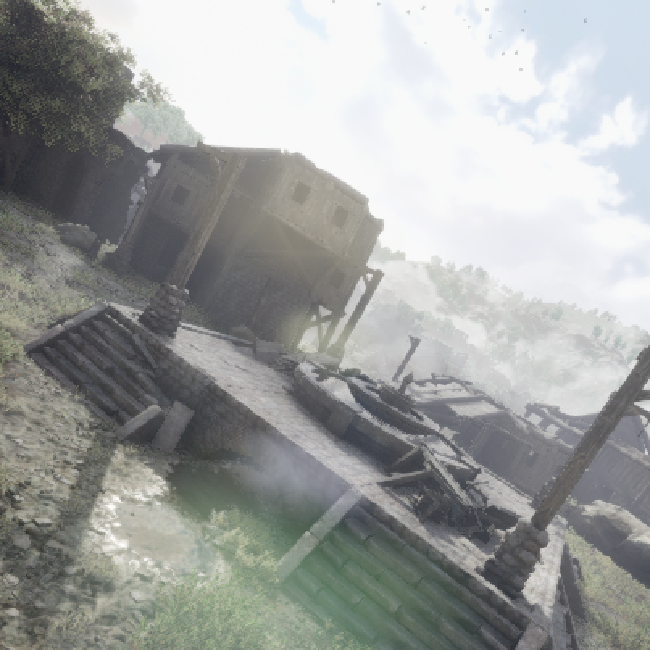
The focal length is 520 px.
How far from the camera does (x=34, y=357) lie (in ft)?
38.4

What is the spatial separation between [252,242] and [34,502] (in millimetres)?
22927

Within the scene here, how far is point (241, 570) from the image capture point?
25.5 ft

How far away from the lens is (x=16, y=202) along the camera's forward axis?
2900cm

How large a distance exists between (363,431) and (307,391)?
207cm

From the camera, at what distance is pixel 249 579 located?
7683 millimetres

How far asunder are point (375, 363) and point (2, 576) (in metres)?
58.5

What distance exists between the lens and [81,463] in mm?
8421

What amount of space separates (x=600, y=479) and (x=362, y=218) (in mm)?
26063

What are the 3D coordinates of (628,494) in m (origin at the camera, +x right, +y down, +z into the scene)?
(20.73, 11.68, 34.15)

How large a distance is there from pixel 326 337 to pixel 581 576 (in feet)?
61.2

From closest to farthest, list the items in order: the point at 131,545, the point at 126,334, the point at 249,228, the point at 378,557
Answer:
the point at 131,545, the point at 378,557, the point at 126,334, the point at 249,228

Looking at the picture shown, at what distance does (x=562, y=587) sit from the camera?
418 inches

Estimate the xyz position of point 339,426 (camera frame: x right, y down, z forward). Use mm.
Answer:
(359, 2613, 12790)

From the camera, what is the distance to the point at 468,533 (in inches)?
406

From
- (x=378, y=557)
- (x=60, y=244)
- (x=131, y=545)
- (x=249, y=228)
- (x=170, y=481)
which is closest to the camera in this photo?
(x=131, y=545)

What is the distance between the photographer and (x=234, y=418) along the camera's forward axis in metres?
10.8

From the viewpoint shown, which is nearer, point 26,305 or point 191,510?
point 191,510

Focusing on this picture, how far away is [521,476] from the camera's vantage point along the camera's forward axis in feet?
95.8

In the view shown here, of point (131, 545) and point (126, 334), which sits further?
point (126, 334)

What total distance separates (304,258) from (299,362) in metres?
13.7

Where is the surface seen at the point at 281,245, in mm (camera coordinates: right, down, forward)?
(-2425, -4153, 29390)

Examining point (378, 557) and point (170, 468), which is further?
point (170, 468)
